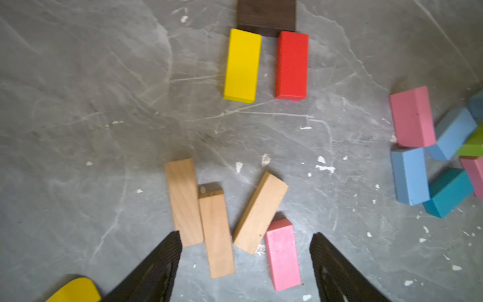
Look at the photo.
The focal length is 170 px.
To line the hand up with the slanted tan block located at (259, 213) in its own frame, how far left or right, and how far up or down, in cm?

You'd move 1.7 centimetres to the right and 4.5 centimetres down.

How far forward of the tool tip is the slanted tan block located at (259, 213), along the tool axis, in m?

The slanted tan block located at (259, 213): 0.061 metres.

